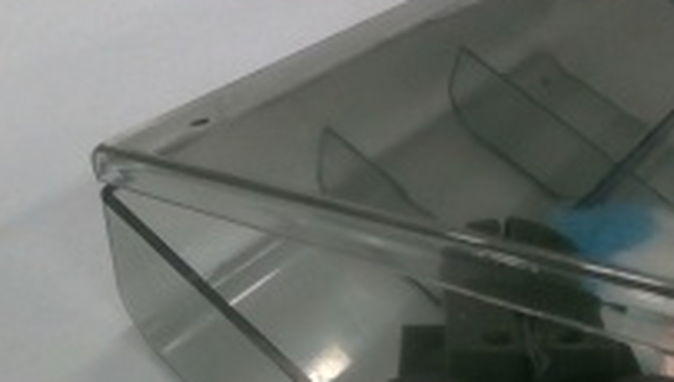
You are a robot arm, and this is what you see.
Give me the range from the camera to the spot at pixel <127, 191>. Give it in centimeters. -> 14.4 cm
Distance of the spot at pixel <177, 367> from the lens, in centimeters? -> 16.4 cm
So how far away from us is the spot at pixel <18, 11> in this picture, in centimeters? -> 23.3 cm
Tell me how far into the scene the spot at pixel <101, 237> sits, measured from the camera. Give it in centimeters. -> 18.5 cm
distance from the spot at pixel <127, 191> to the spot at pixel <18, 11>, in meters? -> 0.117 m
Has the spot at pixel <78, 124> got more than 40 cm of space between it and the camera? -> no
